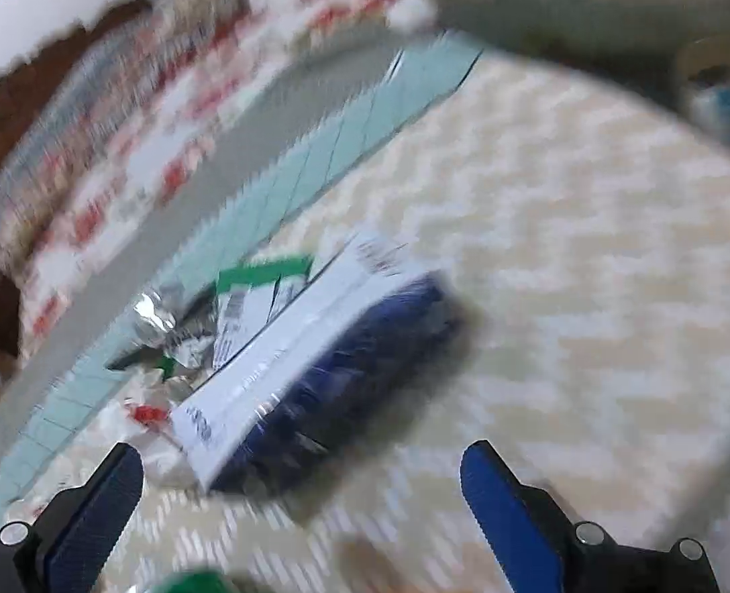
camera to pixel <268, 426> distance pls About 14.6 centimeters.
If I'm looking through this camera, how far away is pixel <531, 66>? About 25.7 centimeters.
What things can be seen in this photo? There is a white and dark blue package, some crumpled wrappers, a small white and green item, a patterned surface, a floral cloth and two gripper fingers.
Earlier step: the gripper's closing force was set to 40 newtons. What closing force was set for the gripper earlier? The closing force was set to 40 newtons.
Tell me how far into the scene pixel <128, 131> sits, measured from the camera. About 109.4 centimeters.
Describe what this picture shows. A gripper's two fingers are over a beige and white patterned surface, where a shiny dark blue and white package lies beside some smaller wrappers, with a red and white floral cloth behind.
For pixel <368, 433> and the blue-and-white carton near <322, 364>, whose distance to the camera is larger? Pixel <368, 433>.
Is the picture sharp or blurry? The picture is blurry, as if the camera was moving.
